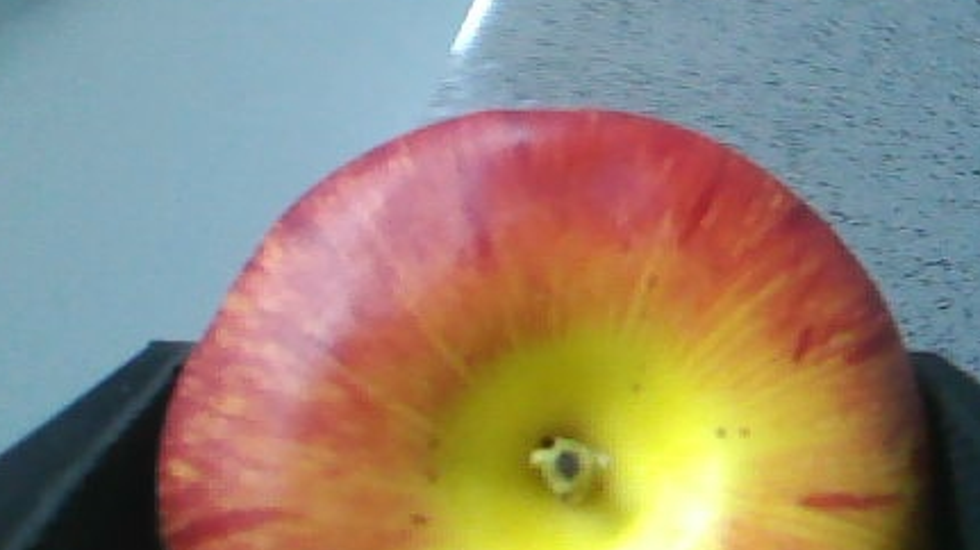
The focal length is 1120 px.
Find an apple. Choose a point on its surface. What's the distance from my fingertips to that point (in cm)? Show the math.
Where the fingertips would meet: at (552, 427), depth ≈ 12.0 cm
Apple: at (542, 444), depth ≈ 9.8 cm
Forward = object depth - fingertip depth = 9.8 - 12.0 = -2.2 cm
Right of the fingertips ≈ -0.1 cm
Down from the fingertips ≈ -0.4 cm
Straight-line distance = √(forward² + right² + down²) = √((-2.2)² + (-0.1)² + (-0.4)²) = 2.2 cm
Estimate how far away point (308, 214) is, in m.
0.10
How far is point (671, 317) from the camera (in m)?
0.10
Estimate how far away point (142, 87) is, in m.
1.68
